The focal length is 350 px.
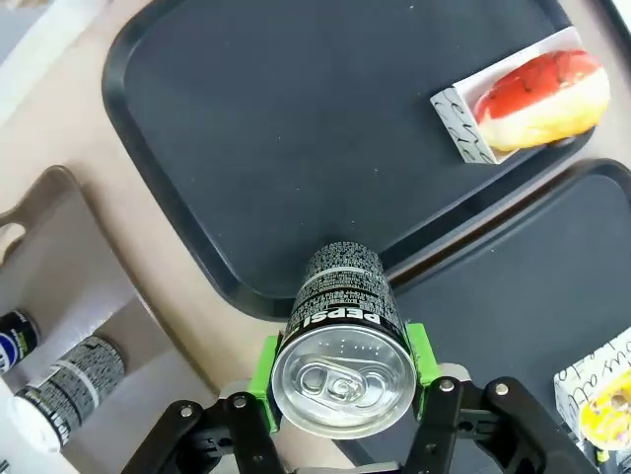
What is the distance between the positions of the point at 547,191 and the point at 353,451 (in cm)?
27.8

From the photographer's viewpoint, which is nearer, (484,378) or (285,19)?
(285,19)

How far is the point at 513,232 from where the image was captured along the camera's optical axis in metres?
0.24

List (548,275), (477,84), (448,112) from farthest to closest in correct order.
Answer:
(548,275) > (448,112) > (477,84)

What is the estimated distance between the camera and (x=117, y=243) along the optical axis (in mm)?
256

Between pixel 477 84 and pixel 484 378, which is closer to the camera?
pixel 477 84

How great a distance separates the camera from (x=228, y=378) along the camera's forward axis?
11.19 inches

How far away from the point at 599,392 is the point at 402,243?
0.759ft

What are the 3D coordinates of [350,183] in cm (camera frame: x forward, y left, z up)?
(23.8, -1.9, 4.9)

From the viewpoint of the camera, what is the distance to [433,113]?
223 mm

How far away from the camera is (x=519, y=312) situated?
26.0 cm

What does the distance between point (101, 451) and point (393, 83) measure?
0.49m

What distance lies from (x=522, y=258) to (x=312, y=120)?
18.8 cm

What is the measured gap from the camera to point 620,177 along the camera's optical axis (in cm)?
22.3

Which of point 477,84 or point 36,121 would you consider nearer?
point 477,84

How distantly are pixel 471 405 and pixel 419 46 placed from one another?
22.3 centimetres

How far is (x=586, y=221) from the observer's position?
0.24 m

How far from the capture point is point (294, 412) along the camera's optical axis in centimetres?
11.6

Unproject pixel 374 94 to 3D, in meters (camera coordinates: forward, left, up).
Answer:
(0.221, -0.035, 0.108)

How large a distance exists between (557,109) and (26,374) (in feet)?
1.75

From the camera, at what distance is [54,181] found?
22.9cm

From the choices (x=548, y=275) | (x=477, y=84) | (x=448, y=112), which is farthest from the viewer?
(x=548, y=275)

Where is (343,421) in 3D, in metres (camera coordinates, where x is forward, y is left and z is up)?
(0.117, -0.007, -0.059)
